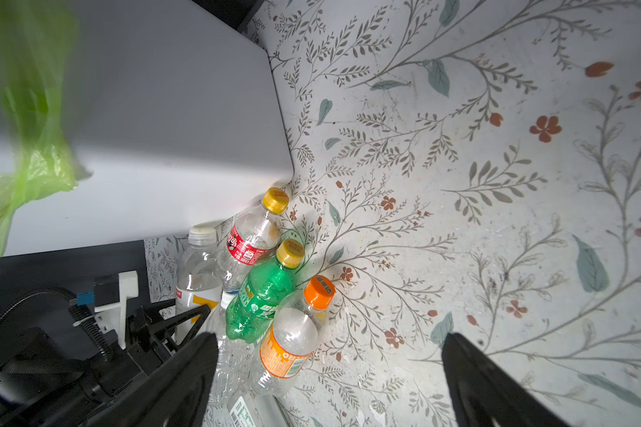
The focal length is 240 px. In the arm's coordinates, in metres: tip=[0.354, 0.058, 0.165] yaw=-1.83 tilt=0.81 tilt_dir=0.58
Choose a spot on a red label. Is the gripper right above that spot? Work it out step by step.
Red label: at (241, 250)
Where the gripper would land: (434, 273)
Gap right in the picture: about -0.216 m
Gap up in the picture: about 0.009 m
Picture right, in the arm's axes = (cos(yaw), sin(yaw)) = (cos(-1.83), sin(-1.83)) = (-0.256, -0.967)
Picture up, in the arm's axes = (-sin(yaw), cos(yaw)) = (0.967, -0.256)
Move = gap right * picture right + gap up * picture up = -0.216 * (-0.256, -0.967) + 0.009 * (0.967, -0.256) = (0.064, 0.207) m
Target = tip + move = (0.354, 0.058) + (0.064, 0.207) = (0.418, 0.265) m
Distance to move = sqrt(0.064^2 + 0.207^2) = 0.217 m
Lined up (within 0.02 m)? 0.217 >= 0.02, so no
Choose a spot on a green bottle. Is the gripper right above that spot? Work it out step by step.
Green bottle: at (268, 286)
Where the gripper would land: (434, 273)
Gap right in the picture: about -0.173 m
Gap up in the picture: about -0.027 m
Picture right, in the arm's axes = (cos(yaw), sin(yaw)) = (cos(-1.83), sin(-1.83)) = (-0.256, -0.967)
Picture up, in the arm's axes = (-sin(yaw), cos(yaw)) = (0.967, -0.256)
Move = gap right * picture right + gap up * picture up = -0.173 * (-0.256, -0.967) + (-0.027) * (0.967, -0.256) = (0.018, 0.174) m
Target = tip + move = (0.354, 0.058) + (0.018, 0.174) = (0.372, 0.232) m
Distance to move = sqrt(0.018^2 + 0.174^2) = 0.175 m
Lined up (within 0.02 m)? 0.175 >= 0.02, so no
